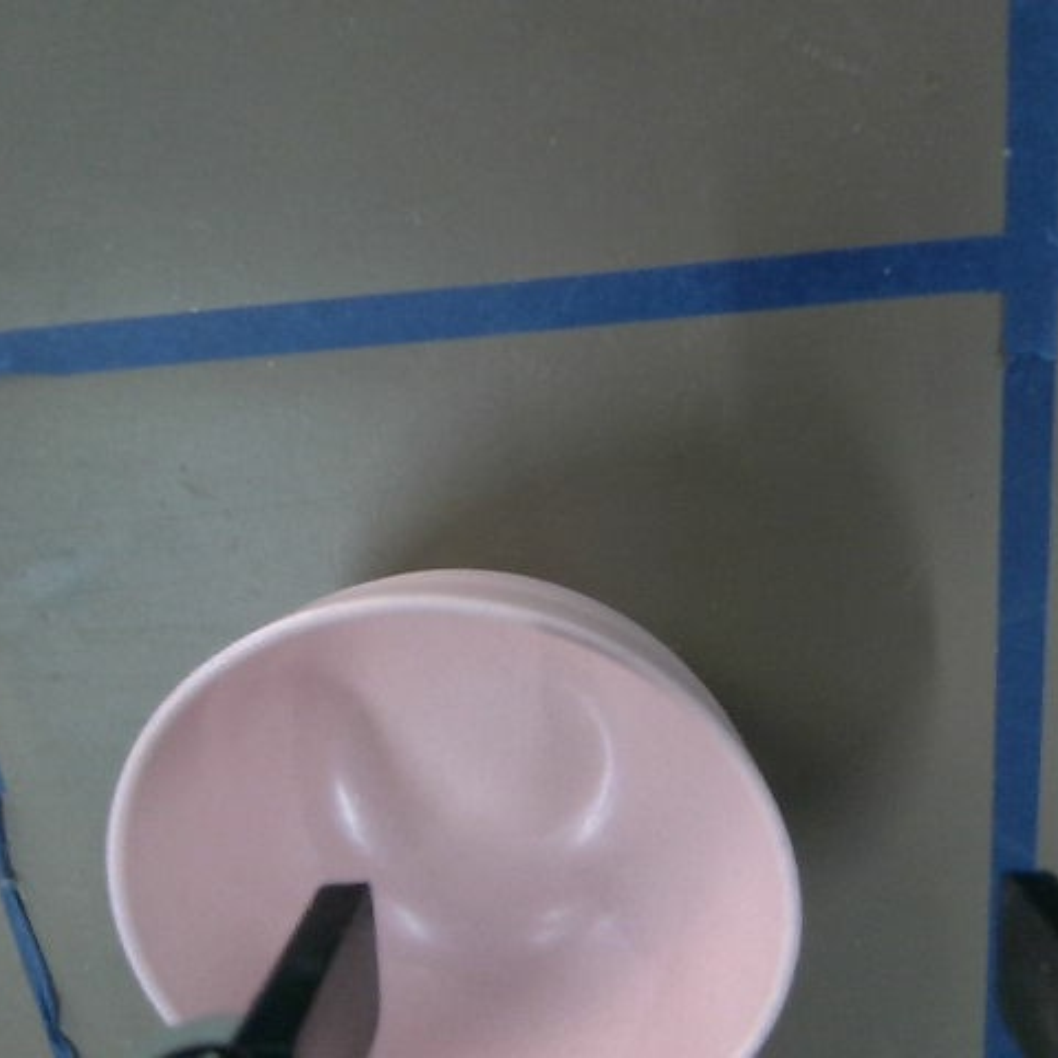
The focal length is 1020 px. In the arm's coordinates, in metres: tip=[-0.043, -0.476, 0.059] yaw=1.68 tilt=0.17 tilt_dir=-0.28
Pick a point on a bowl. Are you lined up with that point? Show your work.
Bowl: at (474, 743)
Spot straight below the gripper: (679, 772)
Gap right in the picture ≈ -0.045 m
Gap up in the picture ≈ -0.003 m
Picture right, in the arm's axes = (cos(yaw), sin(yaw)) = (cos(1.68), sin(1.68)) = (-0.109, 0.994)
Picture up, in the arm's axes = (-sin(yaw), cos(yaw)) = (-0.994, -0.109)
Move = gap right · picture right + gap up · picture up = -0.045 · (-0.109, 0.994) + (-0.003) · (-0.994, -0.109) = (0.008, -0.044) m
Goal = tip + move = (-0.043, -0.476) + (0.008, -0.044) = (-0.035, -0.520) m
Length of the move = √(0.008² + (-0.044)²) = 0.045 m
Lined up (within 0.02 m)? 0.045 ≥ 0.02, so no
